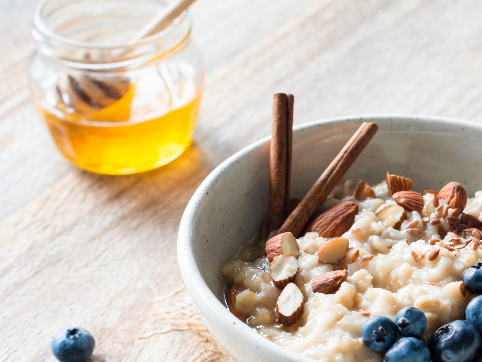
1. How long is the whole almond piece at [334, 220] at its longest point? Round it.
2 cm
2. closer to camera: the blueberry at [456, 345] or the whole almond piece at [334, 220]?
the blueberry
